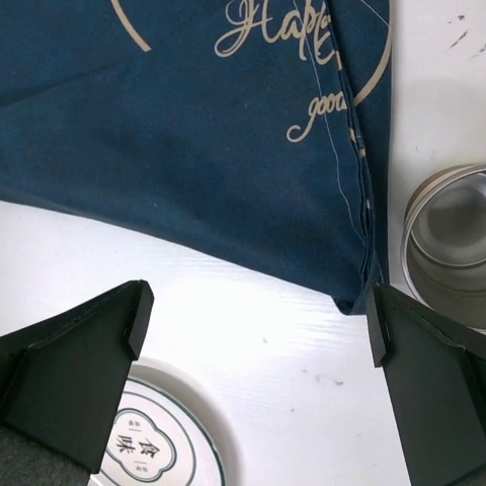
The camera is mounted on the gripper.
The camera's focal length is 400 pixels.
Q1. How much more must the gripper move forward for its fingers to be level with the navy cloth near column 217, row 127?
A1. 155 mm forward.

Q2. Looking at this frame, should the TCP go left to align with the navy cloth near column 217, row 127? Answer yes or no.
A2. yes

